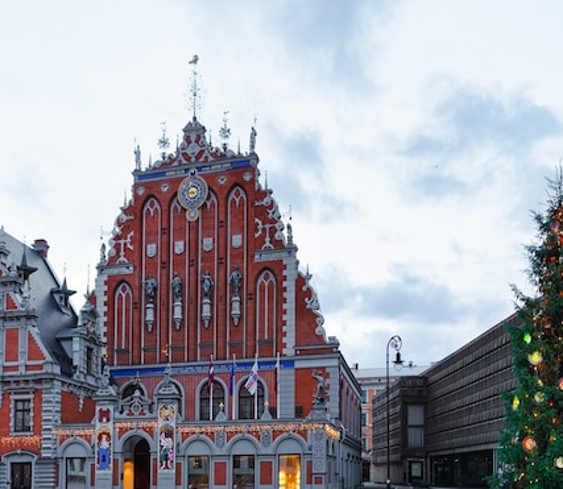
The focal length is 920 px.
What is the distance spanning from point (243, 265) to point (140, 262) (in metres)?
6.59

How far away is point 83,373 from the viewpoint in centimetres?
5232

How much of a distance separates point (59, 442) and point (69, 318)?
10.8 m

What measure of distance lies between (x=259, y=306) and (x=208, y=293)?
3.05 meters

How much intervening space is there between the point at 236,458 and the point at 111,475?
6564 mm

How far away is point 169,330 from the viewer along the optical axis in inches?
2134

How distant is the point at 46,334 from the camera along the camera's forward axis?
172ft

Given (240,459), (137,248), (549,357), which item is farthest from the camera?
(137,248)

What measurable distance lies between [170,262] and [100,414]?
10.7 m

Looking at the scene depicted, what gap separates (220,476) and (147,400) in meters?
7.13

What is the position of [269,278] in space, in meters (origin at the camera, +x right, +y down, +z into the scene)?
(-0.69, 1.98, 53.38)

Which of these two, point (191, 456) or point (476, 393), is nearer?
point (191, 456)

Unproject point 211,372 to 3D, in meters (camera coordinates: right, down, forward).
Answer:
(-3.88, 7.09, 51.19)

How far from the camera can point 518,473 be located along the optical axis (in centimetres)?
3077

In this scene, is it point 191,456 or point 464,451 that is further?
point 464,451

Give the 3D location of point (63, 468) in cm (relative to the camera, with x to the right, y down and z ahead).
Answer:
(-1141, 1176, 4825)

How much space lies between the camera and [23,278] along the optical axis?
51.4 m

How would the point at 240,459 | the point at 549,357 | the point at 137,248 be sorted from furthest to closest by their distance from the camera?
the point at 137,248 → the point at 240,459 → the point at 549,357

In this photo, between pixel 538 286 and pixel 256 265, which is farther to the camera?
pixel 256 265

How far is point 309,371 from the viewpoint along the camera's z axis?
51.8 metres

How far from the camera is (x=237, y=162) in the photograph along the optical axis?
54724mm

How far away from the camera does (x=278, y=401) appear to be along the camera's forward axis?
51654mm

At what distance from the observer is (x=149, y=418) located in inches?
1882
